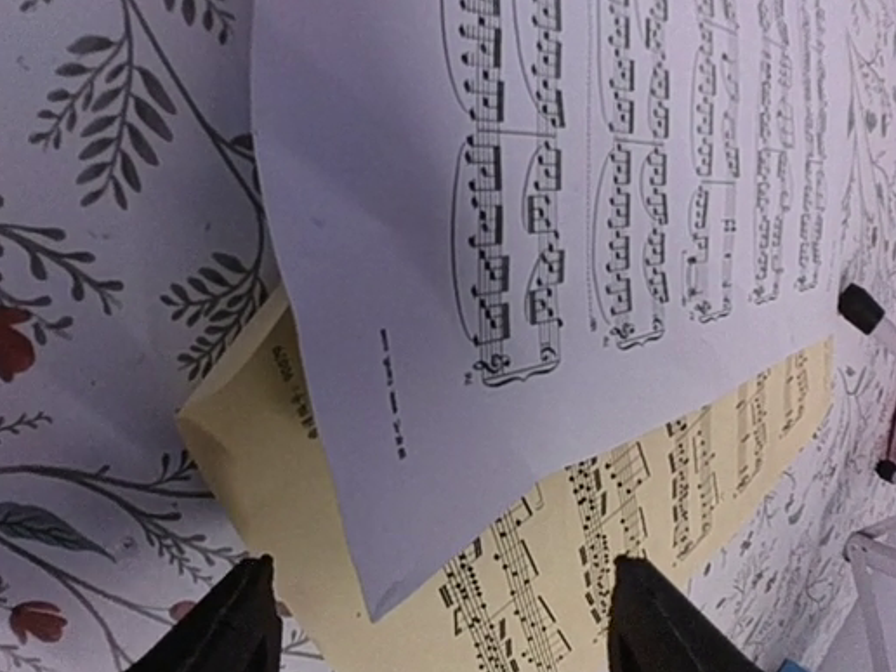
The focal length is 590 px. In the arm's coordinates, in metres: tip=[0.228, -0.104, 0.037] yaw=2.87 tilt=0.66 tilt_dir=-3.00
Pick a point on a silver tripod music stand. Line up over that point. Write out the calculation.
Silver tripod music stand: at (867, 554)
Where the gripper would land: (360, 514)
Gap right in the image: about 0.346 m
Gap up in the image: about -0.173 m
Image right, in the arm's axes = (cos(yaw), sin(yaw)) = (cos(2.87), sin(2.87)) = (-0.963, 0.268)
Image up, in the arm's axes = (-sin(yaw), cos(yaw)) = (-0.268, -0.963)
Move = gap right * image right + gap up * image up = 0.346 * (-0.963, 0.268) + (-0.173) * (-0.268, -0.963) = (-0.287, 0.259) m
New position = tip + move = (0.228, -0.104) + (-0.287, 0.259) = (-0.059, 0.155) m
Distance to move = sqrt((-0.287)^2 + 0.259^2) = 0.387 m
Already lined up (within 0.02 m)? 0.387 >= 0.02, so no
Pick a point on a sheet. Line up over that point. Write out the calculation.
Sheet: at (546, 138)
Where the gripper would land: (360, 514)
Gap right in the image: about 0.053 m
Gap up in the image: about 0.078 m
Image right, in the arm's axes = (cos(yaw), sin(yaw)) = (cos(2.87), sin(2.87)) = (-0.963, 0.268)
Image up, in the arm's axes = (-sin(yaw), cos(yaw)) = (-0.268, -0.963)
Move = gap right * image right + gap up * image up = 0.053 * (-0.963, 0.268) + 0.078 * (-0.268, -0.963) = (-0.072, -0.061) m
New position = tip + move = (0.228, -0.104) + (-0.072, -0.061) = (0.156, -0.165) m
Distance to move = sqrt((-0.072)^2 + (-0.061)^2) = 0.094 m
Already lined up (within 0.02 m)? 0.094 >= 0.02, so no
